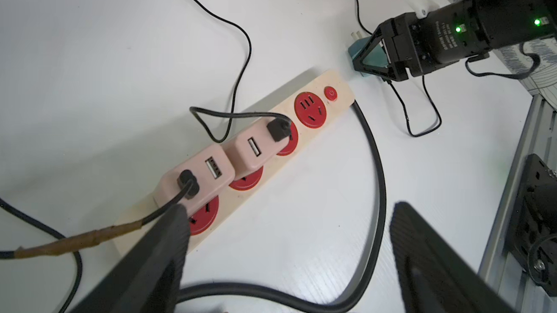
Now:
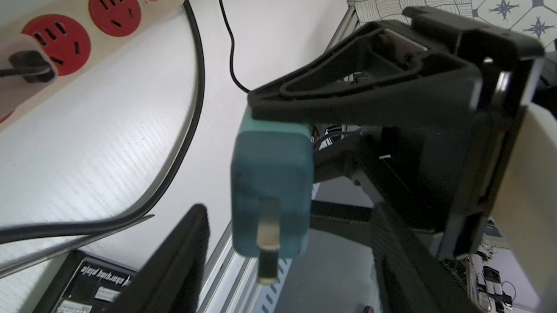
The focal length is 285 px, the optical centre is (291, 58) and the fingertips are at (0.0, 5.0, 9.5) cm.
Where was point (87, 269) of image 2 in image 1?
out of view
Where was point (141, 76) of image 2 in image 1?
[331, 165]
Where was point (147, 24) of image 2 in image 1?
[331, 118]
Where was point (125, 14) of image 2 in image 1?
[316, 112]
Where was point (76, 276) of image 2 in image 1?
out of view
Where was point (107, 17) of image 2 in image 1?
[306, 114]
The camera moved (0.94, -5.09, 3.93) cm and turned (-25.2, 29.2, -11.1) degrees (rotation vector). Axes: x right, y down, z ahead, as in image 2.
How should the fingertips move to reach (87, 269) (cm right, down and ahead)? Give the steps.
Match in image 1: out of view, so can't triangulate
Depth by eye ≈ 19.0 cm
Right of the camera ≈ -13.7 cm
Down from the camera ≈ 13.2 cm
From the fingertips = (right, down, depth) − fingertips = (-13.7, 13.2, 19.0) − (0.0, 5.0, 9.5) = (-13.7, 8.2, 9.5) cm
Would the fingertips close on that exact spot? no
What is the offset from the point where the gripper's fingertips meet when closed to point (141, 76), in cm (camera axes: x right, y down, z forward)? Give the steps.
Match in image 1: (331, 165)
Lens distortion: small, but non-square pixels can throw off triangulation
Depth by eye ≈ 24.3 cm
Right of the camera = (x − centre x) × depth / focal length = (141 − 291) × 24.3 / 285 = -12.8 cm
Down from the camera = (y − centre y) × depth / focal length = (76 − 58) × 24.3 / 285 = 1.5 cm
From the fingertips = (right, down, depth) − fingertips = (-12.8, 1.5, 24.3) − (0.0, 5.0, 9.5) = (-12.8, -3.5, 14.8) cm
Would the fingertips close on that exact spot? no
